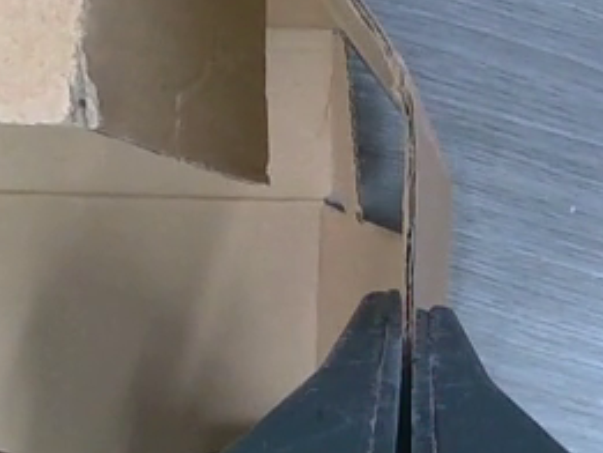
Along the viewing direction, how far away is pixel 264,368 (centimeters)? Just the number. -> 31.8
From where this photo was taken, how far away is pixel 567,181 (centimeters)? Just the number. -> 30.7
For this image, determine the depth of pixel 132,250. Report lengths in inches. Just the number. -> 12.7
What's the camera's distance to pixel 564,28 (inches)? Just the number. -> 12.1
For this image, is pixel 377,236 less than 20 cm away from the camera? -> No
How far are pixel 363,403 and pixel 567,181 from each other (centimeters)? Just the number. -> 22.9
